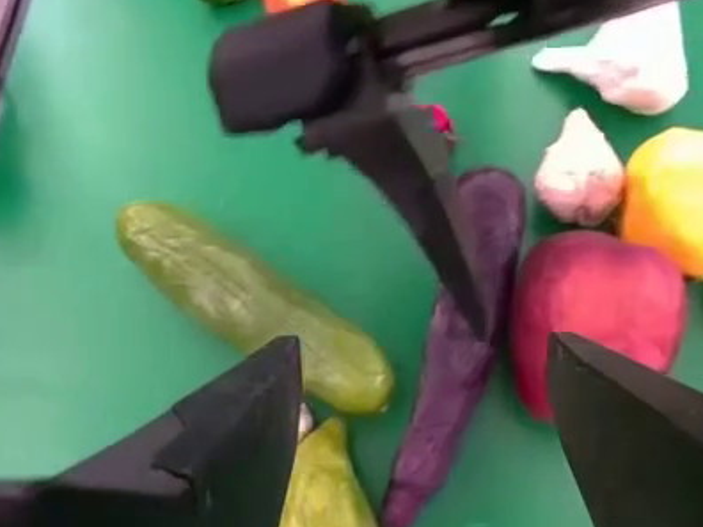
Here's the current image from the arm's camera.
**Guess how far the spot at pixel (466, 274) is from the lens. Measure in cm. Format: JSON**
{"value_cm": 17.5}

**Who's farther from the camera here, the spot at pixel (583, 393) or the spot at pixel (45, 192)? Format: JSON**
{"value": "spot at pixel (45, 192)"}

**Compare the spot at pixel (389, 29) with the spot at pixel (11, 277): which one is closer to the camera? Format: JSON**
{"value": "spot at pixel (389, 29)"}

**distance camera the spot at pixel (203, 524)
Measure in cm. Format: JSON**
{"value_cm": 6.3}

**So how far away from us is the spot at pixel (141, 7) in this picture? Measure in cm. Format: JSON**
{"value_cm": 40.2}

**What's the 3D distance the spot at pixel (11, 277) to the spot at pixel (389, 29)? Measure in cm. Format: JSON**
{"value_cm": 28.0}

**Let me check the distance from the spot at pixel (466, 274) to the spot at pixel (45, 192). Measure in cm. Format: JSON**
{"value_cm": 28.5}

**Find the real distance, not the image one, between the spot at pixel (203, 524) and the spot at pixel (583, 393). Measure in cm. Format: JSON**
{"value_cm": 5.8}

